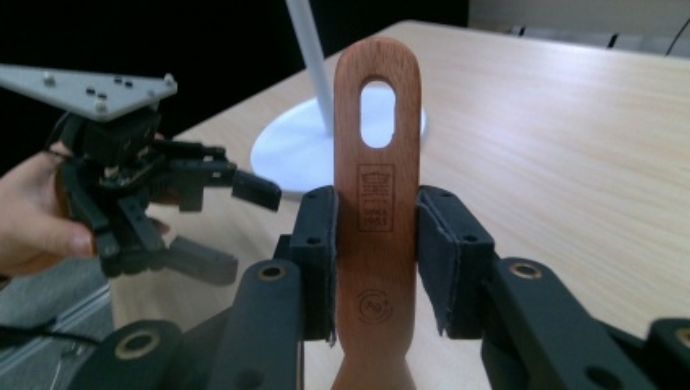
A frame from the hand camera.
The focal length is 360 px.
Question: Please estimate how far the surface at 114,236 lies from the surface at 256,335. A rough figure will do. Answer in a sentence.
Answer: I get 19 cm.

Question: What distance separates the surface at 568,241 from the camera? A rough figure will do. Tell me briefly.
Answer: About 25 cm.

Question: What depth does the camera see the surface at 458,56 at? A rough figure will do. Tell me briefly.
Answer: Looks like 50 cm.

Question: Does the surface at 555,33 lie farther from the camera than the surface at 114,236? True or false?
Answer: true

Question: please estimate depth for the surface at 459,273
A rough figure will do. Tell me briefly.
Answer: About 7 cm.

Question: Give me the depth of the surface at 256,335. A rough figure will do. Tell me briefly.
Answer: 5 cm or so.

Question: Please report the distance between the lens and the surface at 666,59. A rough figure will do. Tell me briefly.
Answer: 38 cm, roughly.

